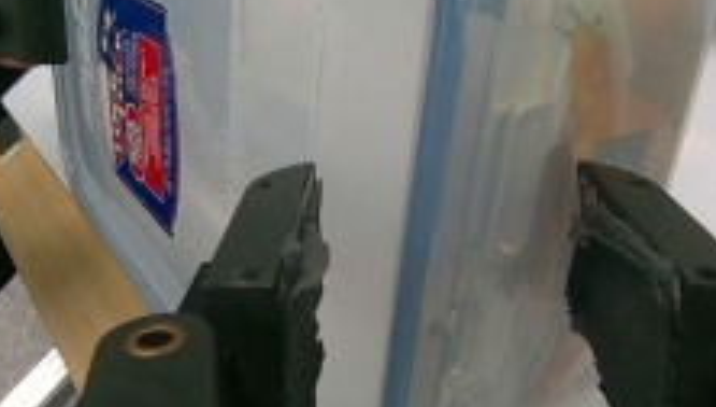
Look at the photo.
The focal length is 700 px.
depth of the spot at [420, 379] (m) ... 0.095
camera depth of the spot at [95, 282] (m) ... 0.361
depth of the spot at [566, 156] (m) ... 0.098
